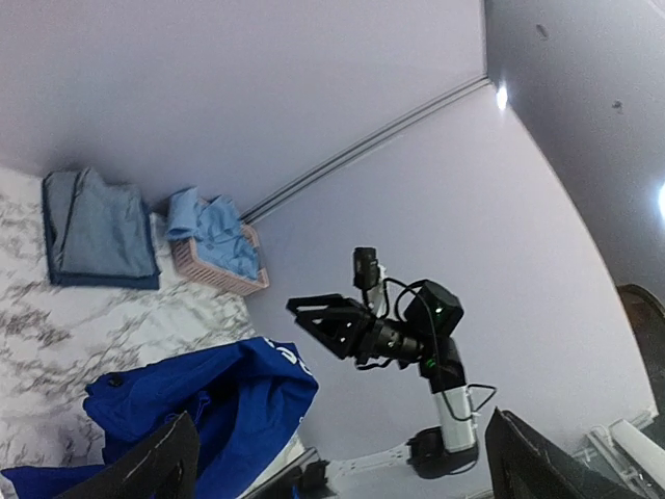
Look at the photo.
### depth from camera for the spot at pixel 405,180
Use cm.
Approximately 94.0 cm

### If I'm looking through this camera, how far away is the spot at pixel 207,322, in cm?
Approximately 80.9 cm

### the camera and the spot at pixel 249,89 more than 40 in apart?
No

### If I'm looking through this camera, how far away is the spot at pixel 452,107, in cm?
Approximately 91.8 cm

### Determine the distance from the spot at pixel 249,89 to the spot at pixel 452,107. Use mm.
Approximately 589 mm

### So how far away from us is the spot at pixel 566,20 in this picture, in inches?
Approximately 58.8 in

